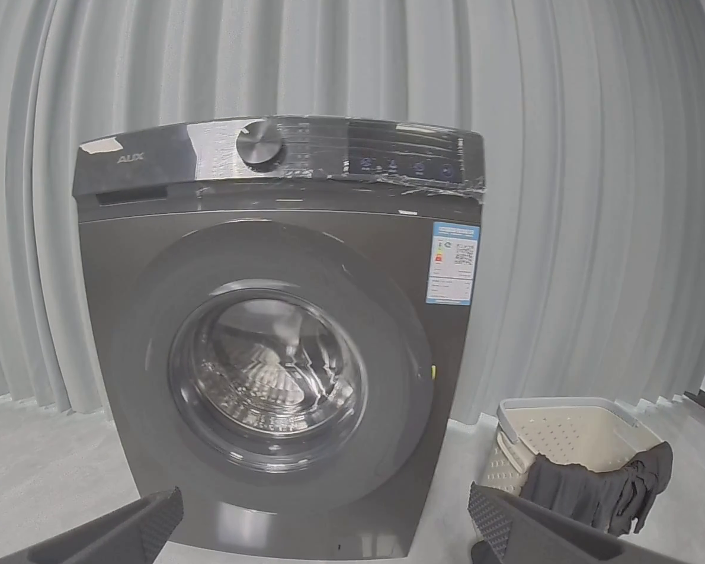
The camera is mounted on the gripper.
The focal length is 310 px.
The camera is separated from the surface at x=409, y=210 by 396 mm.
In camera coordinates, the surface at x=385, y=252 has a depth of 404 mm.
Comparing the surface at x=95, y=208 with the surface at x=98, y=112, the nearer to the camera is the surface at x=95, y=208.
The depth gap between the surface at x=137, y=173 and the farther surface at x=446, y=73 is 519 mm.
Measured in 3D, the distance from the surface at x=137, y=173 to the surface at x=446, y=73 is 919 mm.
The range from the camera to the surface at x=477, y=176 is 392 mm.
